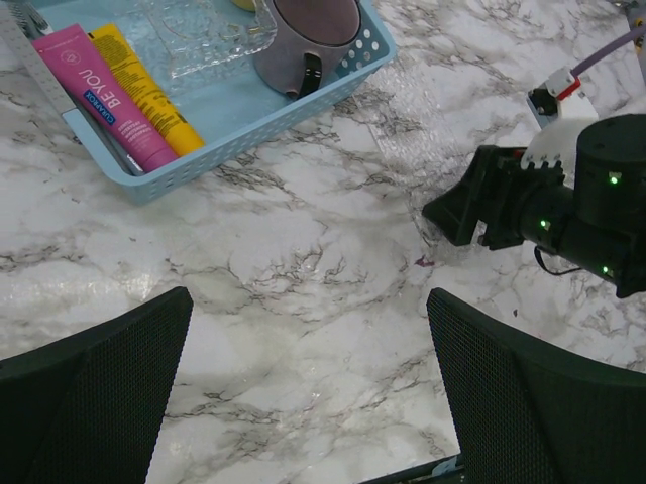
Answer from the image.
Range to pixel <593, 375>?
6.8 cm

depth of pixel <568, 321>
52.9 cm

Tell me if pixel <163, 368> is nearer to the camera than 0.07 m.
No

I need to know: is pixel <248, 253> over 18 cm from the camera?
Yes

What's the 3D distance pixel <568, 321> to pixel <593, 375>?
54.6 cm

